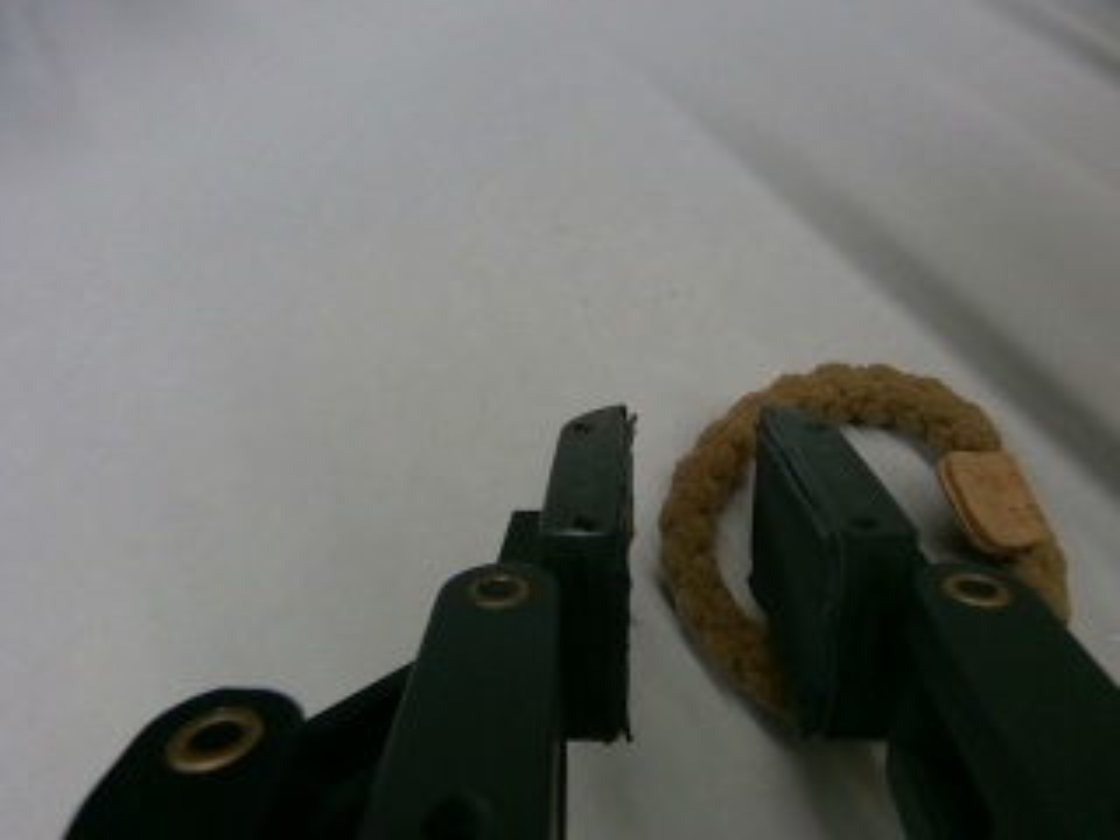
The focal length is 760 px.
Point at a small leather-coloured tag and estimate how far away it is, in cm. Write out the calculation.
Position in the image: (1002, 523)
Opposite edges: (969, 453), (1016, 547)
Size in pixels = √((1016 − 969)² + (547 − 453)²) = 105 px
Real size ≈ 1.4 cm
Distance = focal length × real size / size in pixels = 760 × 1.4 / 105 = 10.1 cm
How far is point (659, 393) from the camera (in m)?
0.131
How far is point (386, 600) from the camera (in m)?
0.120
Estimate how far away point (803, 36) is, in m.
0.169
